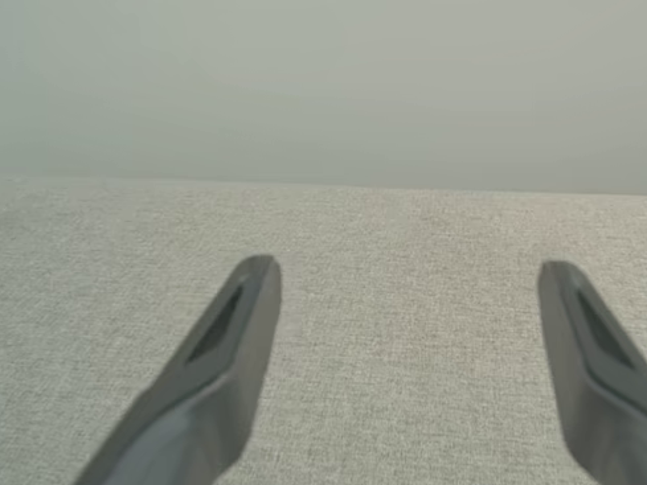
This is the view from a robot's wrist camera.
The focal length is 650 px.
Question: Where along the depth axis is pixel (502,157), counting from the camera?
Answer: Close to 65.7 centimeters.

Question: Camera distance of pixel (36,148)?
Answer: That's 80.8 centimeters.

Question: How far does pixel (233,15) lie from the point of view of this shot?
Answer: I'd estimate 64.5 centimeters.

Question: Find the distance between pixel (442,439) and the camera.
Answer: About 26.5 centimeters.

Question: Checking: how far is pixel (72,378) from my camera right now?
Answer: Close to 31.3 centimeters.

Question: Estimate how far from the lens pixel (343,241) is.
Answer: 39.9 centimeters.

Question: Please tell me the depth of pixel (443,64) as seen from the camera.
Answer: Pixel (443,64) sits about 61.7 centimeters away.

Question: Please estimate how far pixel (72,378) lies from pixel (36,148).
Answer: Roughly 57.3 centimeters in a straight line.

